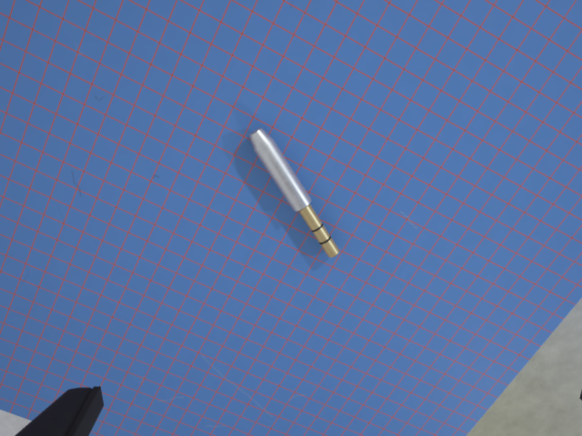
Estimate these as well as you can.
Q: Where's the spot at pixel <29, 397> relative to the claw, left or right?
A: Left
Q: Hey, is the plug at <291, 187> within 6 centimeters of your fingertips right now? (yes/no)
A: No
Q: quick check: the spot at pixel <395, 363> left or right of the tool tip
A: Right
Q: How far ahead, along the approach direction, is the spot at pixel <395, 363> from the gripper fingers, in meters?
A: 0.138 meters
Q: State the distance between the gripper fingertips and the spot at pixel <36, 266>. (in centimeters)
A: 19.5 centimeters
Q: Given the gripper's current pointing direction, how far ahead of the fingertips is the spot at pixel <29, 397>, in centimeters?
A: 13.7 centimeters
